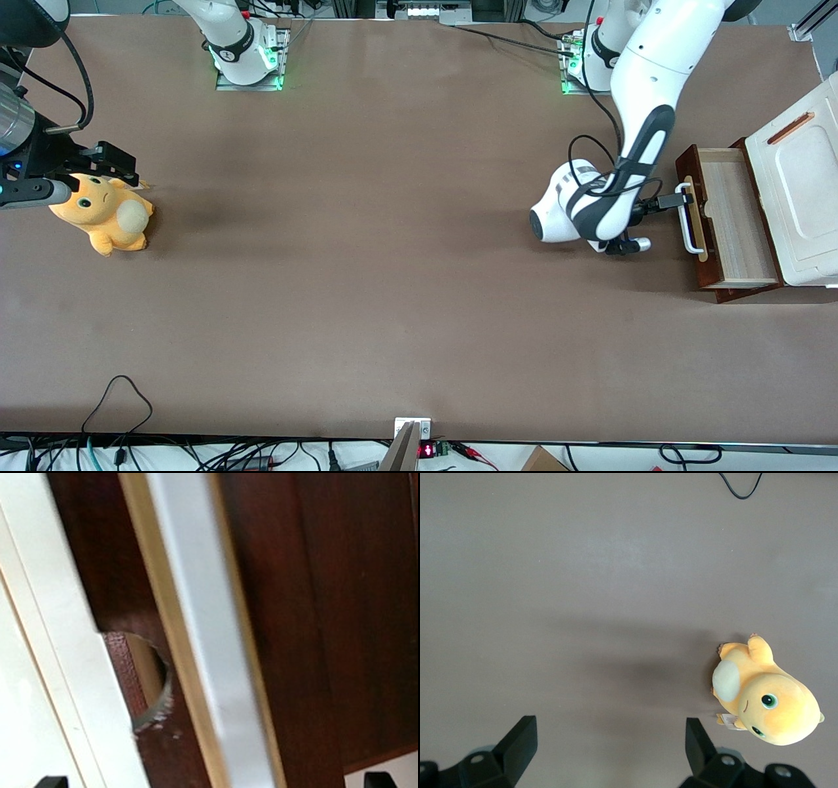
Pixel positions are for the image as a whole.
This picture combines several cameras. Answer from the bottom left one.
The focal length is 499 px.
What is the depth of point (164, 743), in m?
0.162
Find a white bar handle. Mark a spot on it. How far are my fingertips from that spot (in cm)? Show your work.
Where the fingertips would meet: pixel (213, 756), depth ≈ 16.3 cm
White bar handle: pixel (209, 628), depth ≈ 13.5 cm
Ahead = object depth − fingertip depth = 13.5 − 16.3 = -2.8 cm
Right of the fingertips ≈ 0.1 cm
Down from the fingertips ≈ -4.4 cm
Distance = √(ahead² + right² + down²) = √((-2.8)² + 0.1² + (-4.4)²) = 5.2 cm
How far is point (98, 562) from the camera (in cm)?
14.2
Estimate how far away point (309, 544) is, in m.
0.291
